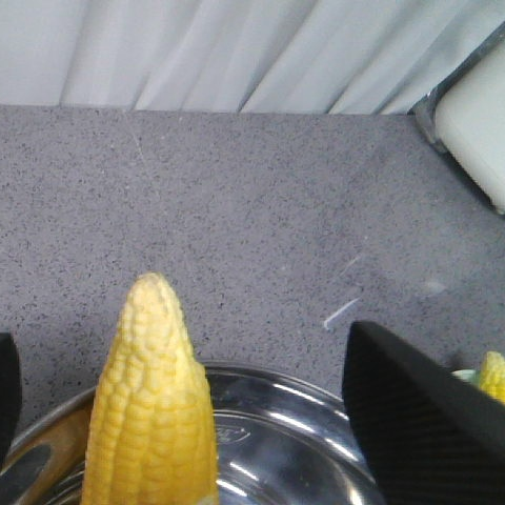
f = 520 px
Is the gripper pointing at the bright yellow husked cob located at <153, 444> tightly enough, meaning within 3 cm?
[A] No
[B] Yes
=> [A]
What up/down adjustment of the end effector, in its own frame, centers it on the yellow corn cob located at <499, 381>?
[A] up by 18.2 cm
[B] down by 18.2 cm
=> [B]
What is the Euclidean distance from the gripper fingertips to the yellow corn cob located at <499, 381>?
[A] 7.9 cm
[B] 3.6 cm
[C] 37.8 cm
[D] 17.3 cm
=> [C]
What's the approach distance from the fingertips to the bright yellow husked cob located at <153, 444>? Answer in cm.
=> 1.7 cm
